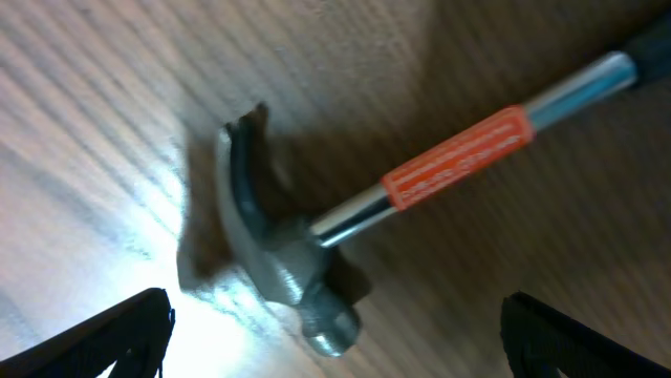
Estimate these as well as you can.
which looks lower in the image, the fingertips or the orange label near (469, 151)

The fingertips are lower in the image.

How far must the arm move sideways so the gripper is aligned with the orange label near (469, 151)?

It comes to 3.1 cm to the right.

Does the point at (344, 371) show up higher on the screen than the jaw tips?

No.

